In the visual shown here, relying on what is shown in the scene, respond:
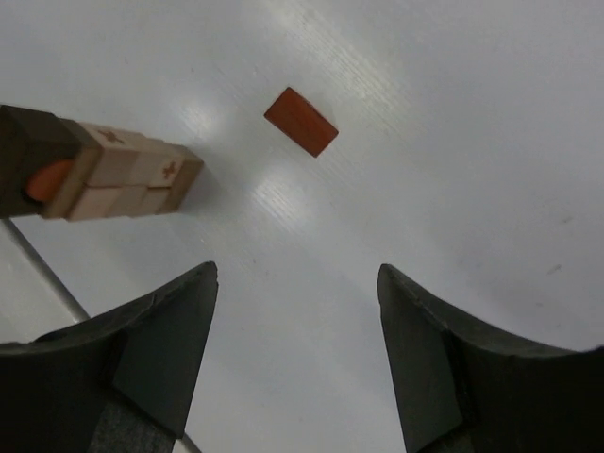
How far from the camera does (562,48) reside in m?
0.26

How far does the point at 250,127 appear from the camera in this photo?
0.33 meters

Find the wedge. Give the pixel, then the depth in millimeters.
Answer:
(301,121), 291 millimeters

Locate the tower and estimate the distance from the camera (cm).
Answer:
(113, 175), 25.2 cm

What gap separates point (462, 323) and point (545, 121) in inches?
9.52

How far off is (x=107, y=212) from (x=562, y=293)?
13.49 inches

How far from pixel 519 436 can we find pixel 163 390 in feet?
0.27

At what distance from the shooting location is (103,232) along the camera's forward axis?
1.281 feet

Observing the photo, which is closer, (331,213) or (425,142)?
(425,142)

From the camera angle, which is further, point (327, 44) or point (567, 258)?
point (327, 44)

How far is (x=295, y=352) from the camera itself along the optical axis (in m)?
0.34

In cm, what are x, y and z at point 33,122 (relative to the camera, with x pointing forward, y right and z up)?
(20.0, -15.1, 5.6)

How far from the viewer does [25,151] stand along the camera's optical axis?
7.59 inches

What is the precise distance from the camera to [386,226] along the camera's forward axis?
0.30 metres

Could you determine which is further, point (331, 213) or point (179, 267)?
point (179, 267)

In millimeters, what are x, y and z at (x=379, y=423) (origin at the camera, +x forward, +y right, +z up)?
(324, 62, -175)

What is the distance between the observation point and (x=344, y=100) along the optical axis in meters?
0.30

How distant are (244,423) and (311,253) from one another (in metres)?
0.19

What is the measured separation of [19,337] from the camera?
1.451 ft
